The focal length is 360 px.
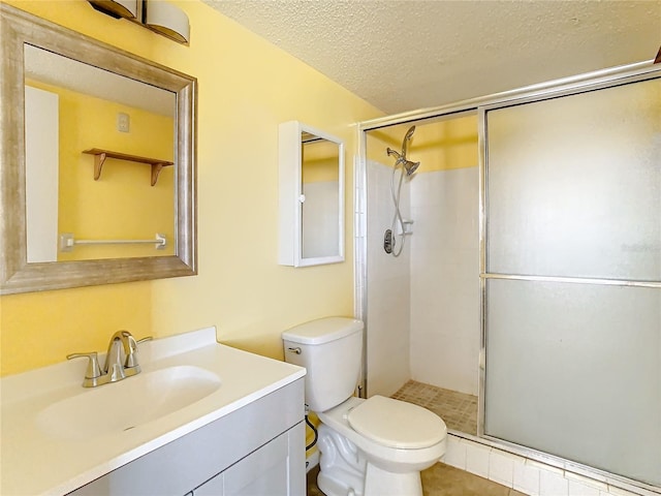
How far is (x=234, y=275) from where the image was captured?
151cm

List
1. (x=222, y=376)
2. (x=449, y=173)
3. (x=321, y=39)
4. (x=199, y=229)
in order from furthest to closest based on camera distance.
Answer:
(x=449, y=173)
(x=321, y=39)
(x=199, y=229)
(x=222, y=376)

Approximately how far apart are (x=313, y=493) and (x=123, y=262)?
4.73 feet

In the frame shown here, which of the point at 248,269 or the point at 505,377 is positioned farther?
the point at 505,377

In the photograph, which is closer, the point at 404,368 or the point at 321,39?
the point at 321,39

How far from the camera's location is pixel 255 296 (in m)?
1.61

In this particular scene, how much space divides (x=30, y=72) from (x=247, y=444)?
1.15 metres

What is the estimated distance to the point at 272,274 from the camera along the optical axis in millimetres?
1693

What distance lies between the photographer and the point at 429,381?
9.52 ft

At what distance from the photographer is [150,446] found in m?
0.76

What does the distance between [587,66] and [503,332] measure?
4.93 feet

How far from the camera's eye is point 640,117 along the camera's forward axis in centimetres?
153

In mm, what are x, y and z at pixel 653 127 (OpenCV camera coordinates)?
(1371, -511, 1511)

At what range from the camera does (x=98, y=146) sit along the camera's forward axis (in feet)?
3.58

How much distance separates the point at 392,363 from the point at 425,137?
1816 mm

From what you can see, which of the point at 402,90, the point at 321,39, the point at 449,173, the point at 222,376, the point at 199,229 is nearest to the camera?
the point at 222,376

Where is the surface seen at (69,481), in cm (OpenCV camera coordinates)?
(-47, 42, 64)

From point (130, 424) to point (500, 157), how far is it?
1.93 metres

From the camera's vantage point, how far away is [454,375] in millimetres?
2787

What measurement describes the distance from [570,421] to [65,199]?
2.26 meters

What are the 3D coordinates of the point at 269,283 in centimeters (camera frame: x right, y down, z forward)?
(-29, 17, 168)

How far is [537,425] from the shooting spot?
179 centimetres
